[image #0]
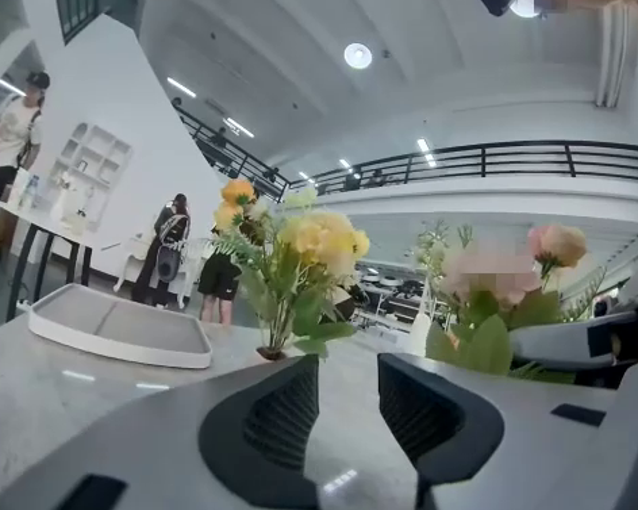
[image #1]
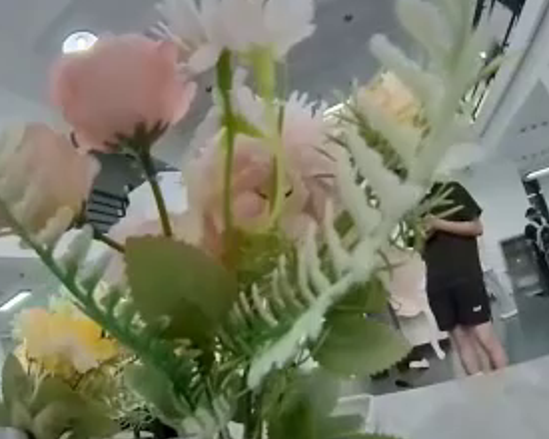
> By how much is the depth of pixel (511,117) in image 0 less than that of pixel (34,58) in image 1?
0.98 m
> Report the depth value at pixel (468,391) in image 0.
0.05 m
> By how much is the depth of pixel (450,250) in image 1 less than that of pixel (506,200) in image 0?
0.25 m
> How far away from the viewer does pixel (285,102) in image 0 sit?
4.63 m
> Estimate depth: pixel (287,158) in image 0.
6.12 m
